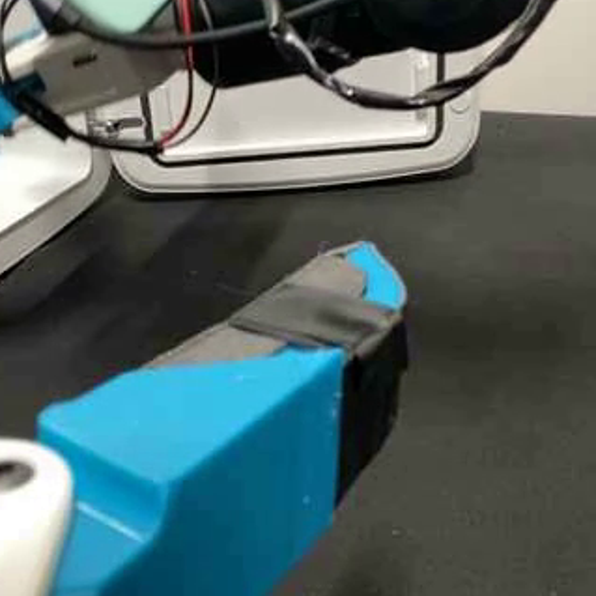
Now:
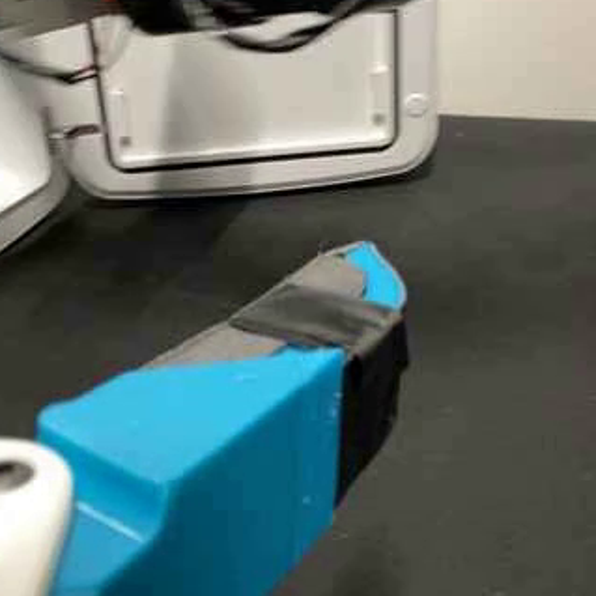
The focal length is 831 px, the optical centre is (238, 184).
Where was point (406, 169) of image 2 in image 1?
[447, 165]
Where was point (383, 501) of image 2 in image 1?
[424, 502]
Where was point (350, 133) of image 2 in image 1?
[391, 129]
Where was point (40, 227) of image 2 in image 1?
[82, 218]
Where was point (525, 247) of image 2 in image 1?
[570, 248]
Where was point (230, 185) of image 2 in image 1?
[271, 180]
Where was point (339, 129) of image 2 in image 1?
[380, 125]
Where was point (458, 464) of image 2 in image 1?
[500, 467]
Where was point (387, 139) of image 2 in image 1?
[429, 135]
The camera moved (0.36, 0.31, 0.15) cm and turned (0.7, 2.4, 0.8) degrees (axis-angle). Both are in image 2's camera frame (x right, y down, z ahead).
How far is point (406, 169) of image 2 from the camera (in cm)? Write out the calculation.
Match in image 1: (447, 165)
Lens distortion: small
Corrected for the turn = (447, 165) rotated by (-0.7, -2.4, -0.8) degrees = (410, 173)
Disparity in x = 410 − 406 = 4 px, too small to triangulate
Depth ≈ 61.4 cm
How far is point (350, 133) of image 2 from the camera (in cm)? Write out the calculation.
Match in image 1: (391, 129)
Lens distortion: small
Corrected for the turn = (391, 129) rotated by (-0.7, -2.4, -0.8) degrees = (354, 138)
Disparity in y = 138 − 133 = 5 px, too small to triangulate
Depth ≈ 60.8 cm
